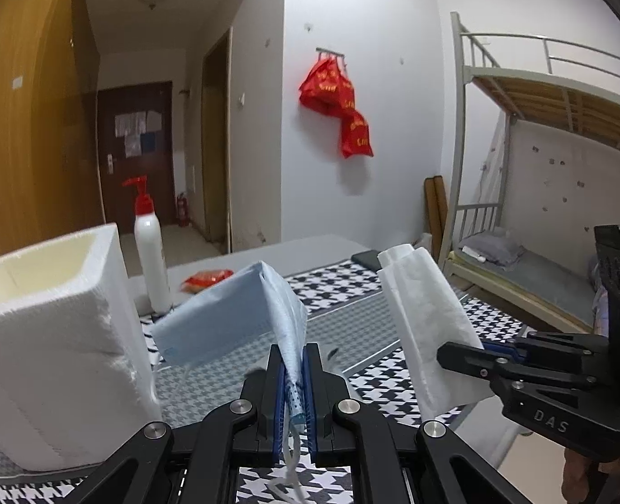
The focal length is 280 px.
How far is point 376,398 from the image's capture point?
24.7 cm

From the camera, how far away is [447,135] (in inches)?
83.38

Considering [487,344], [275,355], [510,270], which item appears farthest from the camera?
[510,270]

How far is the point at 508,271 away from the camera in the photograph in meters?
1.225

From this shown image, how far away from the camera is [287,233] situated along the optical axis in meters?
1.550

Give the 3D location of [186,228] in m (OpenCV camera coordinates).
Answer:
(-1.601, -0.336, 3.380)

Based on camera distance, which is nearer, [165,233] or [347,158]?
[347,158]

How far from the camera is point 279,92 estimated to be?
128.6cm

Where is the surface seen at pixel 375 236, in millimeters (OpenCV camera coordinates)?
(472, -114, 1985)

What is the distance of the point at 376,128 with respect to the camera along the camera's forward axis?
1.682 metres

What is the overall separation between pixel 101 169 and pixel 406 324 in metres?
3.904

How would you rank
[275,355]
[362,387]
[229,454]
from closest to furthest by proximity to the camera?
[229,454] < [275,355] < [362,387]

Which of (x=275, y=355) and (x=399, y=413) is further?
(x=399, y=413)

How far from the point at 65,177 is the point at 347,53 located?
199.2 cm

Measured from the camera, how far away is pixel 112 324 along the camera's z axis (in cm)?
13.2

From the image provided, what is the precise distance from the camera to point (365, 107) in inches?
61.85

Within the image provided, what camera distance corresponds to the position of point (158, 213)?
3.394 meters

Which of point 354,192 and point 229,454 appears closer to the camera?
point 229,454

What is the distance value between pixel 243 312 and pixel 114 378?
10.2 centimetres

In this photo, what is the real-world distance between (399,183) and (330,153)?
68.7 centimetres

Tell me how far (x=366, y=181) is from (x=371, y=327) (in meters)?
1.549

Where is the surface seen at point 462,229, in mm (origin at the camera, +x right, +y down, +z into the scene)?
(909, -154, 1485)

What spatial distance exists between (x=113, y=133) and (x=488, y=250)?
404.4 cm
